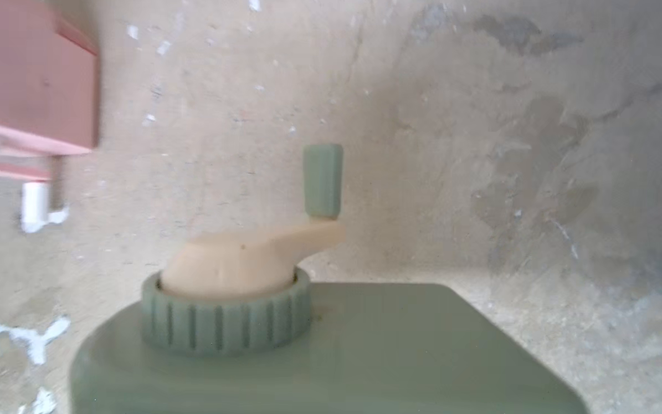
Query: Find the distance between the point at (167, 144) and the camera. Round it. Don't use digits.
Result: Nineteen centimetres.
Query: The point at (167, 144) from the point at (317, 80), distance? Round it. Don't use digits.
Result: Eight centimetres.
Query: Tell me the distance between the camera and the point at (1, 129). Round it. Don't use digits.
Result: Fourteen centimetres.
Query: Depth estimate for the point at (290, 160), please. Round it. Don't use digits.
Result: Eighteen centimetres.
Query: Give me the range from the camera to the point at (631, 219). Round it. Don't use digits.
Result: Seventeen centimetres.
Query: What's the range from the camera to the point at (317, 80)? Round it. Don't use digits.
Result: Eighteen centimetres.
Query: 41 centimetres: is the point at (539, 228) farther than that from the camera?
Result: No.
